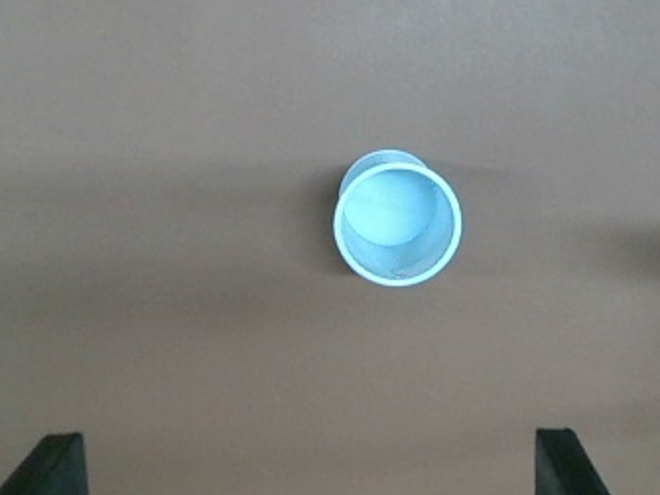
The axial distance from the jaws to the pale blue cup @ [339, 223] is 37.7 cm.
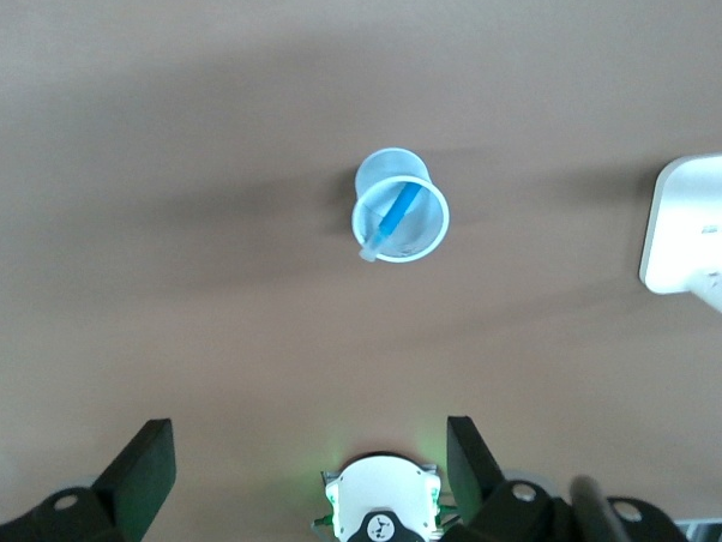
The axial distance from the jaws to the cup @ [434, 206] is 30.9 cm.
